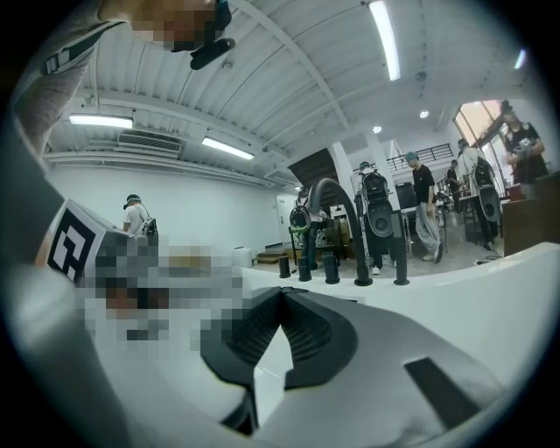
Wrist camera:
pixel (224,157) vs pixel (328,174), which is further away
pixel (328,174)
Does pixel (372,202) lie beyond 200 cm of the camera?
No
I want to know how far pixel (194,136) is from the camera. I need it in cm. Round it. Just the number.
212
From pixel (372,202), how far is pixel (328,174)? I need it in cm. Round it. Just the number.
267
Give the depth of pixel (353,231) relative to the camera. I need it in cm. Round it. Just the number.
35
